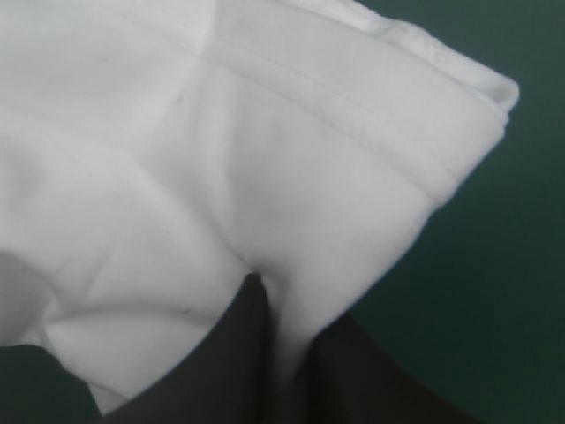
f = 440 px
Given pixel (267, 325) and pixel (525, 109), the farther one from the lens is pixel (525, 109).
Pixel (316, 300) sits 100 mm from the camera.
Comparing pixel (310, 404) and pixel (508, 154), the more distant object is pixel (508, 154).
